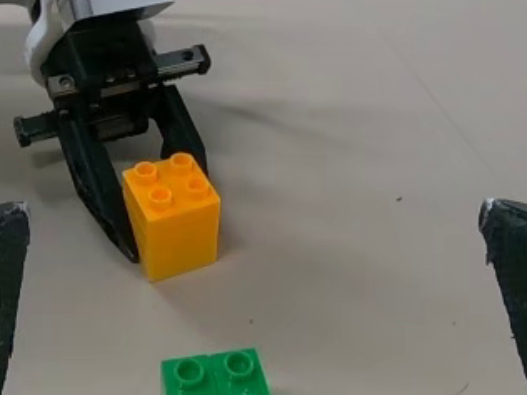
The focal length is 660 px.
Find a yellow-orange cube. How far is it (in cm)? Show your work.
Position in the image: (170, 197)
Edges: (162, 160), (190, 268)
Apparent size = √((190 - 162)² + (268 - 160)²) = 112 px
Real size ≈ 4.8 cm
Depth = focal length · real size / apparent size = 660 · 4.8 / 112 = 28.3 cm
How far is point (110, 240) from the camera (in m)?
0.298
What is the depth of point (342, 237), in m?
0.307
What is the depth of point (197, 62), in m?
0.318
